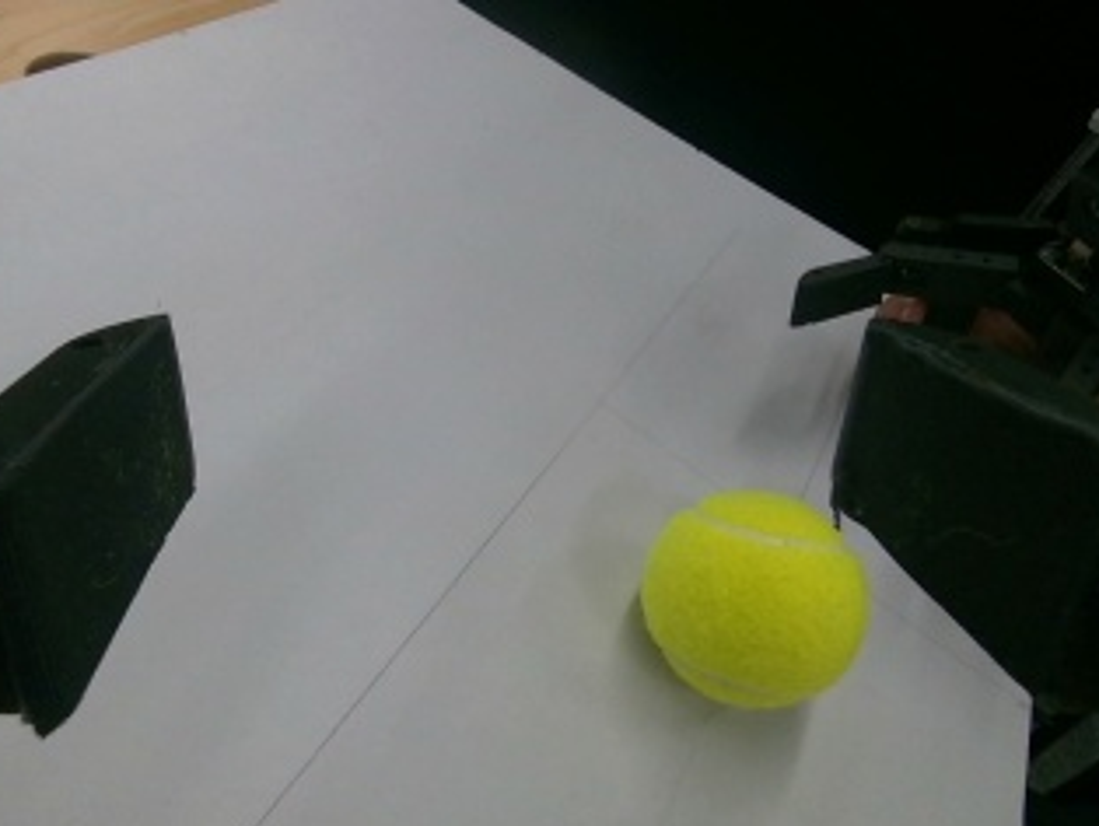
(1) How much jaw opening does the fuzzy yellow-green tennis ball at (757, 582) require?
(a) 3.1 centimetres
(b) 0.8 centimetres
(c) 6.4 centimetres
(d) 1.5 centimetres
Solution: (c)
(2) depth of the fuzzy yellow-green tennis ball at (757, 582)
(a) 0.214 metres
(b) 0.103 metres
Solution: (a)
